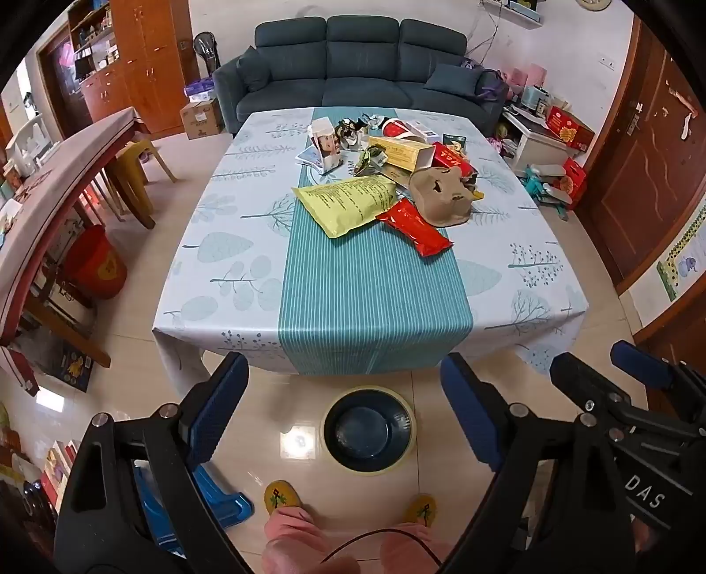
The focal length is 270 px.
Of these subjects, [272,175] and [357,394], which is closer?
[272,175]

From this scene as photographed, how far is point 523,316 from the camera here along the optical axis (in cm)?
29.9

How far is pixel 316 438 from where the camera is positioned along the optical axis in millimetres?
777

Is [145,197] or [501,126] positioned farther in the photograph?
[501,126]

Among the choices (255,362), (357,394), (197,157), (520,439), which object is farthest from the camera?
(197,157)

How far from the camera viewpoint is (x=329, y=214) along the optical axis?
35.8 cm

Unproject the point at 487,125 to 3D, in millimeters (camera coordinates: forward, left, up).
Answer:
(1545, -1030, 1109)

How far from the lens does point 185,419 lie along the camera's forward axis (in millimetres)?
69

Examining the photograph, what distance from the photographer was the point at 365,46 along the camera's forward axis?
1.594 m

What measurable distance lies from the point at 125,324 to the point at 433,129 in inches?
57.59

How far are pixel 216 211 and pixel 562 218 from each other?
2062mm

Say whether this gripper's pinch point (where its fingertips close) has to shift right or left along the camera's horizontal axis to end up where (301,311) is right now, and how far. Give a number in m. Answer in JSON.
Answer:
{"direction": "left", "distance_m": 0.050}

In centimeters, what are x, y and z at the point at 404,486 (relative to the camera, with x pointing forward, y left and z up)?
(67.6, -19.1, -68.0)

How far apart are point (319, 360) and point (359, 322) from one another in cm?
9.9

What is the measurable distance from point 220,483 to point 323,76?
2.646m

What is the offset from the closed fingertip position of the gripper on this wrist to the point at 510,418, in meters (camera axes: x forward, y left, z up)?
(-0.061, -0.055, -0.012)

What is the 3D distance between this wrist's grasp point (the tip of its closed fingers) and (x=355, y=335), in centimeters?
16.5

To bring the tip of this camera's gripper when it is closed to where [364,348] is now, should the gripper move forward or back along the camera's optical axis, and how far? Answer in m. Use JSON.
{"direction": "forward", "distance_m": 0.186}

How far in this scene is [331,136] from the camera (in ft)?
1.355

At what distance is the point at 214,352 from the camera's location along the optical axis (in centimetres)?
32.6

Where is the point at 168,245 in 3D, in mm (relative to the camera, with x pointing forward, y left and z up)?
(1240, 961, 177)

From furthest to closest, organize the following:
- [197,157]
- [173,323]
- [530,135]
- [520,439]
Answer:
[197,157], [530,135], [173,323], [520,439]

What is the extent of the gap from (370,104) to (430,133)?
51.67 inches

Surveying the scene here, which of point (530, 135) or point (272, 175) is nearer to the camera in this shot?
point (272, 175)

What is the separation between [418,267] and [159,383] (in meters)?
1.077

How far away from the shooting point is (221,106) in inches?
59.19

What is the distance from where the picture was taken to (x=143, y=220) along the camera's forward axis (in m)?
1.239
